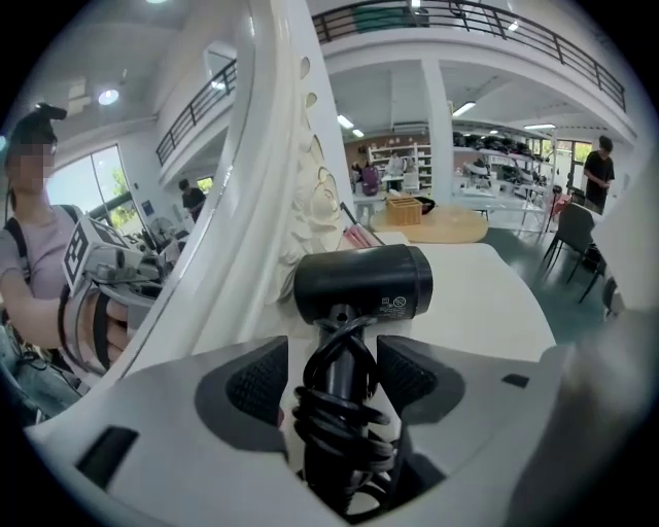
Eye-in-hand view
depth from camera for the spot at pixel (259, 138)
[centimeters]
Close to 10.9 cm.
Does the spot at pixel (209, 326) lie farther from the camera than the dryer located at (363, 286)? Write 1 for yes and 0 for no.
0
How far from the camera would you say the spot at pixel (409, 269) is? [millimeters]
127 mm, roughly.
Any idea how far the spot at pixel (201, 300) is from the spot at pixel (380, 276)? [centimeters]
I get 12.8 cm.
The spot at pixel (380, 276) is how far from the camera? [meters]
Roughly 0.126 m.
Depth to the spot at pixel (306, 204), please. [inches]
Maybe 7.2 in.
